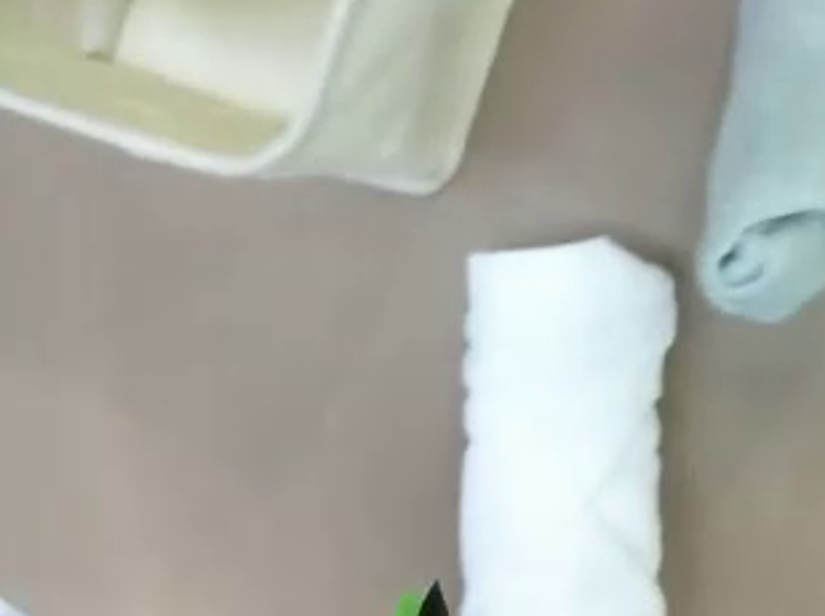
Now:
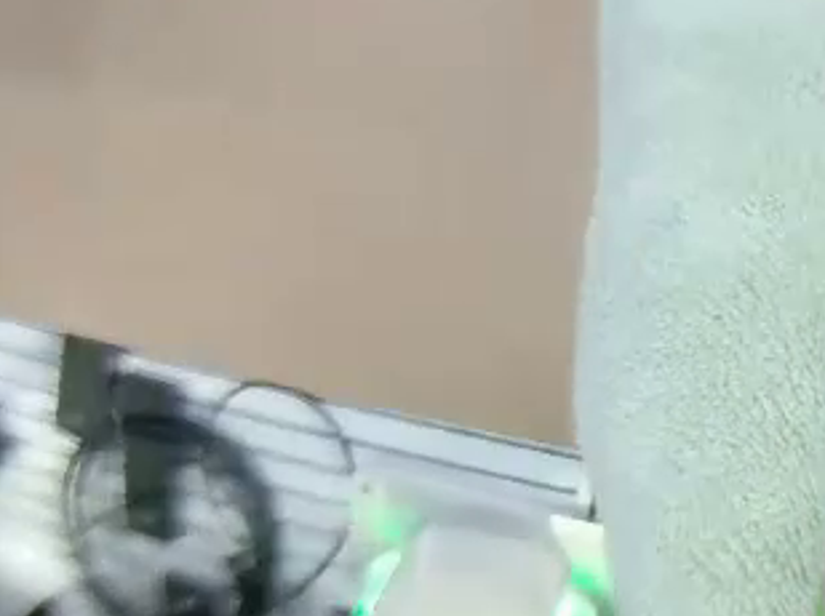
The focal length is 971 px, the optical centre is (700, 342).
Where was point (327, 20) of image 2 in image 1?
[430, 432]
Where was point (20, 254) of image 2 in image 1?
[38, 561]
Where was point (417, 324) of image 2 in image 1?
out of view
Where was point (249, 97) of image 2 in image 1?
[326, 493]
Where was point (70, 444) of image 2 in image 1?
out of view
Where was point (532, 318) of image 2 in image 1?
out of view
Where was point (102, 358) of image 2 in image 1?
out of view
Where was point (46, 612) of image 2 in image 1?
out of view
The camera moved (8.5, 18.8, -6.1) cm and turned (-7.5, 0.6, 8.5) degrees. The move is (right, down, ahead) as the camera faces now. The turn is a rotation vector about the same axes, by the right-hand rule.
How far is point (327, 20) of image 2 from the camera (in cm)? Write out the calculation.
In image 1: (430, 432)
Lens distortion: too large to triangulate
Depth by eye ~ 50.7 cm
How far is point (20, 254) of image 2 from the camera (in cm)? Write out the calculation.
In image 1: (38, 561)
Lens distortion: too large to triangulate
Depth by eye ~ 55.6 cm
